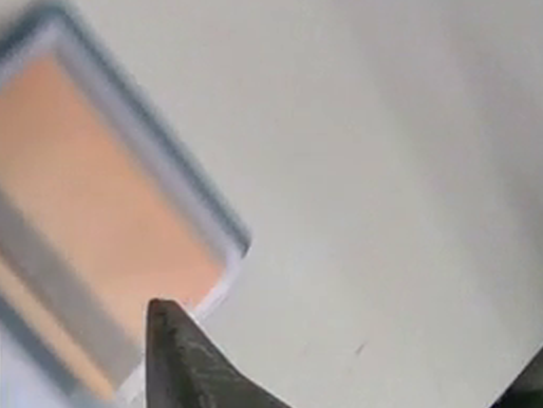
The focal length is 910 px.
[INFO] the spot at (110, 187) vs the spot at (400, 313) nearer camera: The spot at (110, 187)
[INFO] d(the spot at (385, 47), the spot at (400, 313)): 10.5 cm
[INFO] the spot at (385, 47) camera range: 37.7 cm
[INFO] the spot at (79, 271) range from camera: 25.1 cm
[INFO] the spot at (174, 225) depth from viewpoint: 27.2 cm
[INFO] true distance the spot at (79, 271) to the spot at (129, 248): 1.8 cm
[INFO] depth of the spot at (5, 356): 23.7 cm
